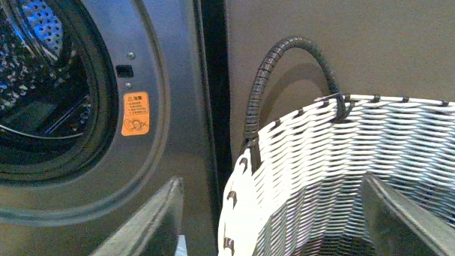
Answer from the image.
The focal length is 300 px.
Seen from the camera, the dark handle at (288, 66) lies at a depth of 13.7 in.
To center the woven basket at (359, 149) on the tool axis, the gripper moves 5.6 in right and 6.3 in down.
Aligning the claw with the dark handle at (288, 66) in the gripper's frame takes 1.9 in right and 2.2 in down.
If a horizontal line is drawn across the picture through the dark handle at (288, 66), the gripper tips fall below it.
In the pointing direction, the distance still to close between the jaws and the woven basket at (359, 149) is 9.1 in.
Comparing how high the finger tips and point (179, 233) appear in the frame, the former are higher.
